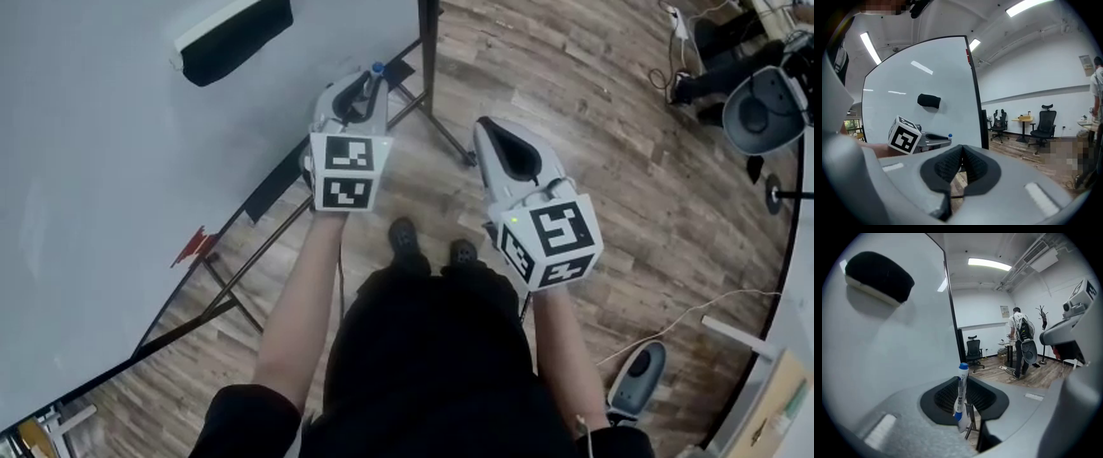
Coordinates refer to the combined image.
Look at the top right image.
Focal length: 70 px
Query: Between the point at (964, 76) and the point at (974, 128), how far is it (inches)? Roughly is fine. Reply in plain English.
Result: The point at (974, 128) and the point at (964, 76) sit about 11 in from each other.
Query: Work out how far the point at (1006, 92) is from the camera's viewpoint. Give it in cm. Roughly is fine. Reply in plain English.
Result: The camera is separated from the point at (1006, 92) by 220 cm.
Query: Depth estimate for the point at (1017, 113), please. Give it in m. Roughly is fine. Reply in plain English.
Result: The point at (1017, 113) lies at roughly 1.94 m from the camera.
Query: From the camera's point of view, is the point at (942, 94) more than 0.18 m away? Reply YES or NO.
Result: YES.
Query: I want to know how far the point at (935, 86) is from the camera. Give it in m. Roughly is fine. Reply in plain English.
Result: Along the camera's viewing axis, the point at (935, 86) is 0.33 m out.
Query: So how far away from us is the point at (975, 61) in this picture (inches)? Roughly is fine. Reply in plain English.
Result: Relative to the camera, the point at (975, 61) sits at a depth of 92 in.
